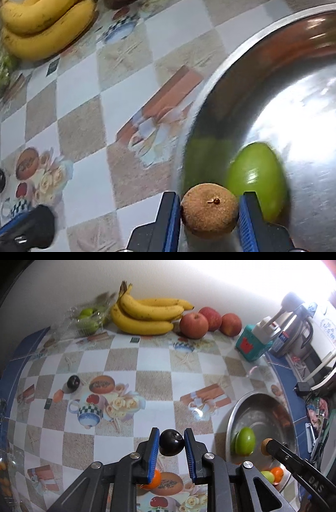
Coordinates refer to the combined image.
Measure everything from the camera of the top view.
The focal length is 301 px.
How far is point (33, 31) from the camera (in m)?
0.35
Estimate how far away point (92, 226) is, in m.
0.24
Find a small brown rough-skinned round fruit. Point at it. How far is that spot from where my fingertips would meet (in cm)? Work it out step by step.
Where the fingertips would meet: pixel (208, 206), depth: about 12.9 cm
Small brown rough-skinned round fruit: pixel (210, 209), depth: about 12.4 cm
Ahead = object depth - fingertip depth = 12.4 - 12.9 = -0.5 cm
Right of the fingertips: about 0.1 cm
Down from the fingertips: about 0.0 cm
Total distance = sqrt(ahead^2 + right^2 + down^2) = sqrt((-0.5)^2 + 0.1^2 + 0.0^2) = 0.5 cm
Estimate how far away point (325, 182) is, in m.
0.18
